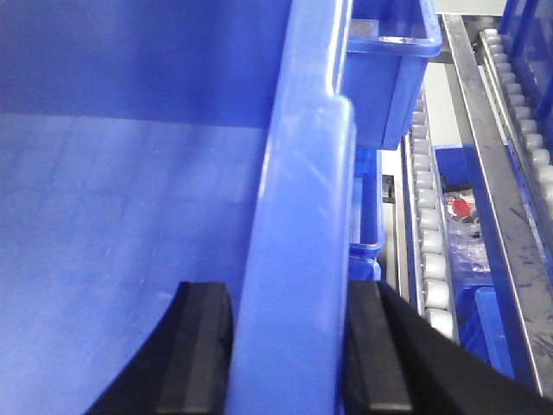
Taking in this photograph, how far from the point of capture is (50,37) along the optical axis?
0.862 ft

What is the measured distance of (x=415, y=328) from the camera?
0.293ft

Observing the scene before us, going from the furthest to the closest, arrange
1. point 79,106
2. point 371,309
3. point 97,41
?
point 79,106 → point 97,41 → point 371,309

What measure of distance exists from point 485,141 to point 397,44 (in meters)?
0.209

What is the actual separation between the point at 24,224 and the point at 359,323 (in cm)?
27.4

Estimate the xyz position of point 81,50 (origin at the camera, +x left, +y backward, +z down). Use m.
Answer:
(0.122, -0.271, -0.090)

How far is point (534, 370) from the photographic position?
1.180 feet

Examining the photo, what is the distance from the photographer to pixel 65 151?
0.315 metres

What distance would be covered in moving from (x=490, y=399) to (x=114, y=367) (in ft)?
0.721

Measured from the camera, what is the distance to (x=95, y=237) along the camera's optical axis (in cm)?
28.6

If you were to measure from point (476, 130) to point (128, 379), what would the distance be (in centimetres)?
62.2

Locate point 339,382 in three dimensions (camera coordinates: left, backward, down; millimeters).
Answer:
(-13, -89, 39)

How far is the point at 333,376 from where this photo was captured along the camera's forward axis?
87 millimetres

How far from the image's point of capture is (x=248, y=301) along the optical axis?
3.80 inches

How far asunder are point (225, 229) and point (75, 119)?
0.150 m

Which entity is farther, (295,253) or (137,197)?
(137,197)

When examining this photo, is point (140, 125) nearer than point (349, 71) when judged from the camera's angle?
Yes

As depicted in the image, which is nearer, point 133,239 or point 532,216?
point 133,239

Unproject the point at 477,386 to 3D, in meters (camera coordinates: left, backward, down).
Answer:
(-0.032, -0.069, 0.031)

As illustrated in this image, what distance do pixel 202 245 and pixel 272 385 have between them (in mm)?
199

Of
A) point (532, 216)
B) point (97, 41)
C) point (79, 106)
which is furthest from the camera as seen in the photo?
point (532, 216)

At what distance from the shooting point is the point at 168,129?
1.054ft

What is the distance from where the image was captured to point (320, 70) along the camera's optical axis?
0.126m
